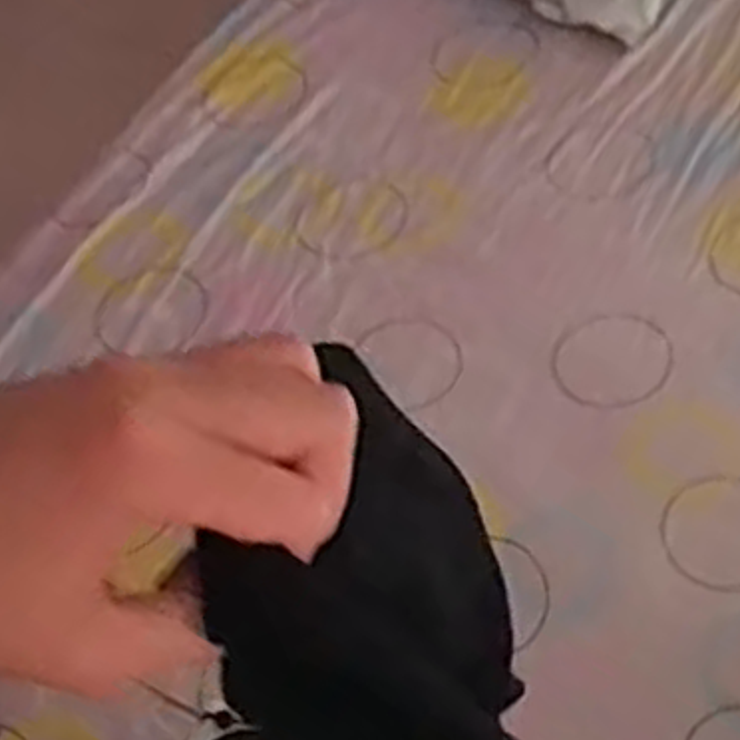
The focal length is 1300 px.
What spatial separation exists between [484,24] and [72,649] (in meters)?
1.298

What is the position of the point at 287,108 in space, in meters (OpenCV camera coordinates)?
(-0.085, -0.273, 1.428)

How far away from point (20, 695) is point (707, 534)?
0.580 meters

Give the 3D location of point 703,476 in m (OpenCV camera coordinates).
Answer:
(0.292, 0.092, 1.117)

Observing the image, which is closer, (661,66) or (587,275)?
(587,275)

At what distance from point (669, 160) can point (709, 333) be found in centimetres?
23.9

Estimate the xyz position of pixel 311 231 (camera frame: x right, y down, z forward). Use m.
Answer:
(-0.057, -0.137, 1.346)

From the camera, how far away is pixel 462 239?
131.6cm

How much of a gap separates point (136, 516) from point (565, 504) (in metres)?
0.845

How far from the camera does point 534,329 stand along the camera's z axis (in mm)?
1225

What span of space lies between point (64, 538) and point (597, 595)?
2.691ft

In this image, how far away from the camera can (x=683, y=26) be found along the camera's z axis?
1474 millimetres

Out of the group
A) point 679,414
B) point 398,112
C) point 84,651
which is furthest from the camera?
point 398,112

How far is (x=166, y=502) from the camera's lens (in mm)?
281

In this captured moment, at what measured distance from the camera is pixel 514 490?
3.600ft

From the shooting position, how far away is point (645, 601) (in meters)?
1.042

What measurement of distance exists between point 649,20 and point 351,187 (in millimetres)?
384

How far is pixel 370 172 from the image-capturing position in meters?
1.369

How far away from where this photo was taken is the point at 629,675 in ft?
3.295

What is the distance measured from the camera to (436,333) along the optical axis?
1.232 m

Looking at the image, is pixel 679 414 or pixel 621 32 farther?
pixel 621 32

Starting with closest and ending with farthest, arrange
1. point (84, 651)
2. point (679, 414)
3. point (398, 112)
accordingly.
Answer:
point (84, 651)
point (679, 414)
point (398, 112)
